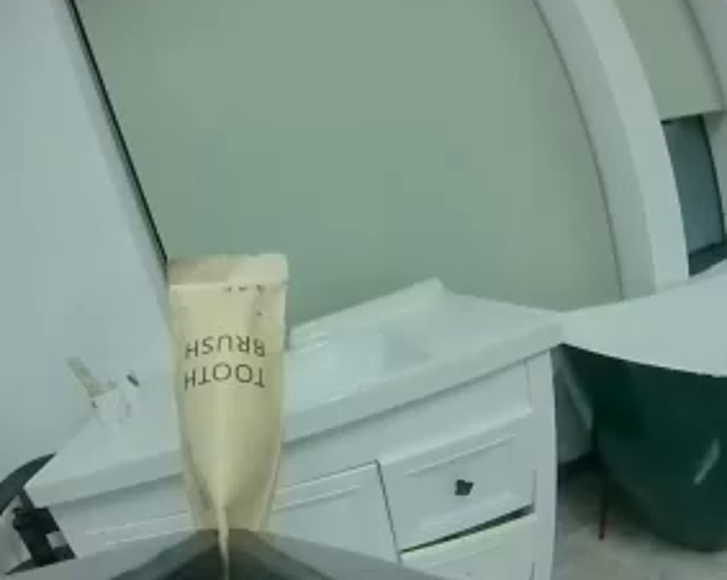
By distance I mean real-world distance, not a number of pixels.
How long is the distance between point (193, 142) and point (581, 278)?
138.3cm

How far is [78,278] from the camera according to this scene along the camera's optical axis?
2.893 feet

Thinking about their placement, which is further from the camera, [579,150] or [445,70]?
[579,150]

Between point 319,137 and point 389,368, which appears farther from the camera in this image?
point 319,137

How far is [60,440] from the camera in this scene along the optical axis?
35.50 inches

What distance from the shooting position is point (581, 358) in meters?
0.932

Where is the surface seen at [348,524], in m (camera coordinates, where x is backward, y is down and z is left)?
(-0.633, 0.418, 0.008)

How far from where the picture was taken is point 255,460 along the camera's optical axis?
0.364 ft

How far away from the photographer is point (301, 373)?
0.949 metres

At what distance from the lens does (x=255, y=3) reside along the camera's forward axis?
109.0 centimetres

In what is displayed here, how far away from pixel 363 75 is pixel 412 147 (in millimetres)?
269

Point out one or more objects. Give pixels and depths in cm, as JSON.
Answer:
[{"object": "tan paper toothbrush packet", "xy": [227, 422], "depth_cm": 11.2}]

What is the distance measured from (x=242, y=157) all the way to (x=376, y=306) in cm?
59.4

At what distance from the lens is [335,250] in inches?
47.26

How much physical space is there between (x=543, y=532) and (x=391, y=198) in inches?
37.83

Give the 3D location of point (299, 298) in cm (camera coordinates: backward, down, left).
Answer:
(-118.7, 2.6, 19.3)

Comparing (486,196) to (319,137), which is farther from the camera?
(486,196)

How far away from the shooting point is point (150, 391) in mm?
935
